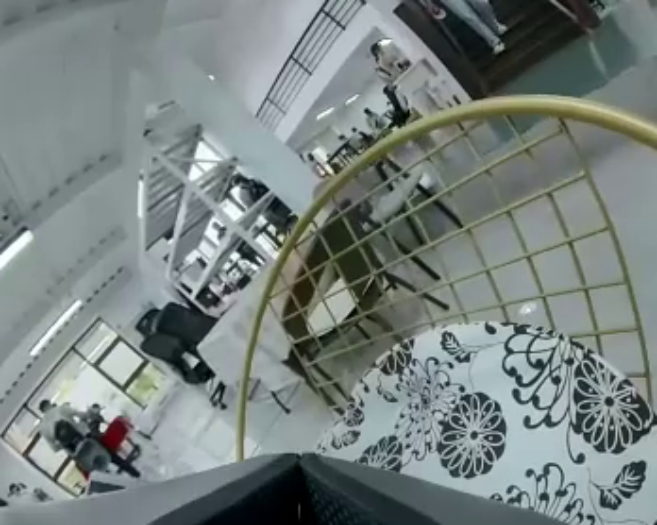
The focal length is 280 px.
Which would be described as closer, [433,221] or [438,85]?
[433,221]

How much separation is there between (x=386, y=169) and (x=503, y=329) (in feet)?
5.17

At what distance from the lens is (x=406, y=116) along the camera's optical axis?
233.93 inches

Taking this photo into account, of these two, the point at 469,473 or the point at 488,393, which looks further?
the point at 488,393

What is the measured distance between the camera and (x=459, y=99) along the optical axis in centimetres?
266.6

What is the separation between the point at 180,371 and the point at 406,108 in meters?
6.28

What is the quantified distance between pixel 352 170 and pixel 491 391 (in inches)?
9.05

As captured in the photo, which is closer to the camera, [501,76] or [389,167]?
[389,167]

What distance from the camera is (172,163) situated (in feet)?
5.52

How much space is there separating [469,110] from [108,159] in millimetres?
3557

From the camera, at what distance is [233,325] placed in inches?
36.04

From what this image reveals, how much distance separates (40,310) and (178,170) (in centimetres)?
328.5

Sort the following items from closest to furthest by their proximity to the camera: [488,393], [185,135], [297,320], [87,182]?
1. [488,393]
2. [297,320]
3. [185,135]
4. [87,182]

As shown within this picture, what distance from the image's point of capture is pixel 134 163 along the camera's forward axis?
109.44 inches

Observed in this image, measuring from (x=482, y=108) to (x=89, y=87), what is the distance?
114.46 inches

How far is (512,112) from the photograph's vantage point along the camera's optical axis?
6.07 inches

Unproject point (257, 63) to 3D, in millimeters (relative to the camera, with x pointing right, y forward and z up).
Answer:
(-1620, 6330, 4937)

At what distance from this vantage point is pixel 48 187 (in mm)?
1998

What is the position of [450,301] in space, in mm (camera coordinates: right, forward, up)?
(532, 1194, -158)

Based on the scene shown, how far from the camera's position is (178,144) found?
1.94 meters

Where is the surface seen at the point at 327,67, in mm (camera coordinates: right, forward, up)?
(41, 6173, 4560)

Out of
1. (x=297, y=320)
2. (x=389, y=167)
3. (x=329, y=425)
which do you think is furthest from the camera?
(x=389, y=167)

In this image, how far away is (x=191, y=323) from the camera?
1.62 metres
